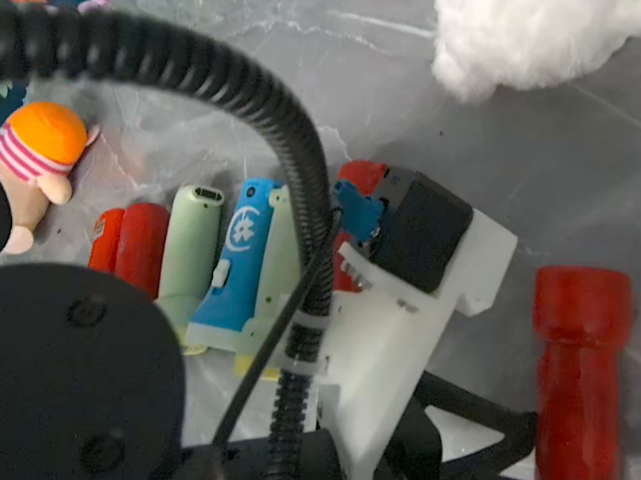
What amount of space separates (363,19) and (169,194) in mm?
244

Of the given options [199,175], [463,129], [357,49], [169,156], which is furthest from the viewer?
[169,156]

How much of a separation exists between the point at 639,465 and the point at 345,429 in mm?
155

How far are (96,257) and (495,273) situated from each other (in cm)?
43.6

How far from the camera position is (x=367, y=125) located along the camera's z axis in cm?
39.3

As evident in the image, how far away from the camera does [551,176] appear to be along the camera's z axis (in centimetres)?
28.6

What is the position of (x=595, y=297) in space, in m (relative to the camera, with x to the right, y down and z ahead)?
(0.121, 0.024, 0.221)

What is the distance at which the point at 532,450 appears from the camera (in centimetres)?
23.6

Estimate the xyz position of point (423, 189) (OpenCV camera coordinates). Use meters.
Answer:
(0.033, -0.015, 0.163)

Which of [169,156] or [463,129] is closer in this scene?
[463,129]

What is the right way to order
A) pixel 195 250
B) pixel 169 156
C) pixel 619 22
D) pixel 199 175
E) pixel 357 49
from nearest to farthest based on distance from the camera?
pixel 619 22 → pixel 357 49 → pixel 195 250 → pixel 199 175 → pixel 169 156

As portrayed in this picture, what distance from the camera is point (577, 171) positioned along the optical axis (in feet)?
0.907

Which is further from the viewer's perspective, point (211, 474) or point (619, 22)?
point (619, 22)

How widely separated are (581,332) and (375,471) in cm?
11.0

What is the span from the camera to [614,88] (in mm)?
270

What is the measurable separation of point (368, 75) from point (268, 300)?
0.172 metres

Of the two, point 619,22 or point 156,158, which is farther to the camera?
point 156,158

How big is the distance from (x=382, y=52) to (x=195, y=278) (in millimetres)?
217

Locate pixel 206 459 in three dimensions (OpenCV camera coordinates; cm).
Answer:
(-1.7, 3.3, 9.9)

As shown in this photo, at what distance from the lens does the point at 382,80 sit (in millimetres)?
395

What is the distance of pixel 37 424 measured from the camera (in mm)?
106

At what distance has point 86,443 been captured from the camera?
0.348ft

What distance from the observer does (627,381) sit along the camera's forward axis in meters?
0.243
